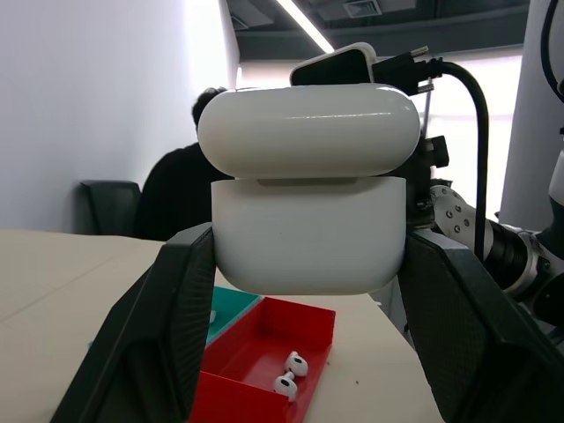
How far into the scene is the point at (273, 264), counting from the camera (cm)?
around 8.8 centimeters

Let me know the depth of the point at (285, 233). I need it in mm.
around 87 millimeters

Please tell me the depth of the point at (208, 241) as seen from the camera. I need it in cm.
around 8.8 centimeters

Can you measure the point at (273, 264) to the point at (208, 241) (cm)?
around 1.8 centimeters

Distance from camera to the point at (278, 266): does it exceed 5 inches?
no

